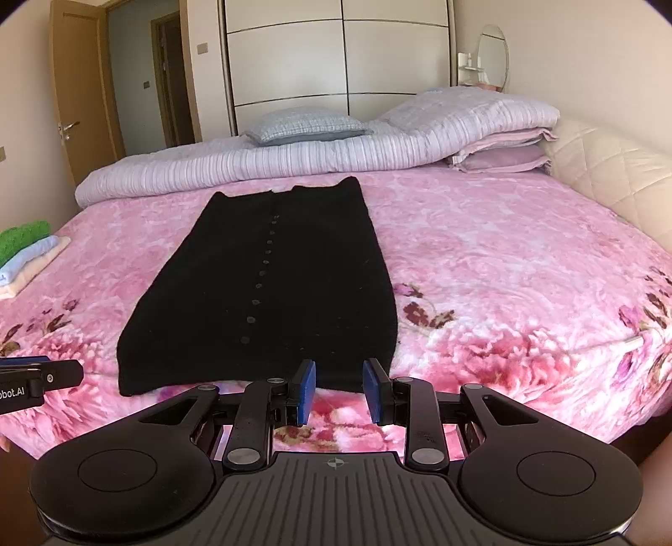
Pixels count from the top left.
The garment located at <273, 303> — depth?
41.4 cm
Which one's further back, pixel <202, 188> or pixel <357, 394>?
pixel <202, 188>
What distance is pixel <128, 161> from the camera at?
107.9 cm
Range to pixel <313, 150>?
96.0 cm
